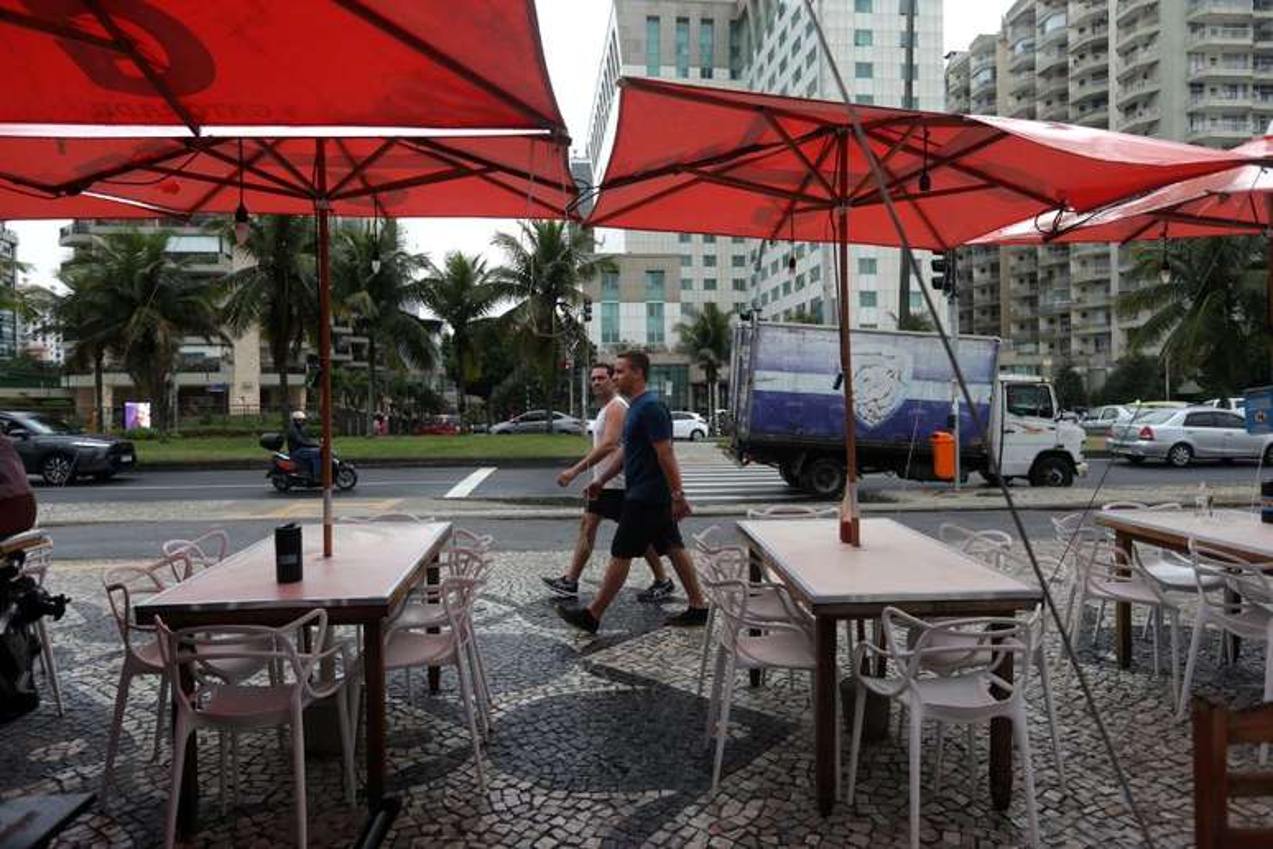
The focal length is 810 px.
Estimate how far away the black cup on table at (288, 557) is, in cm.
343.2
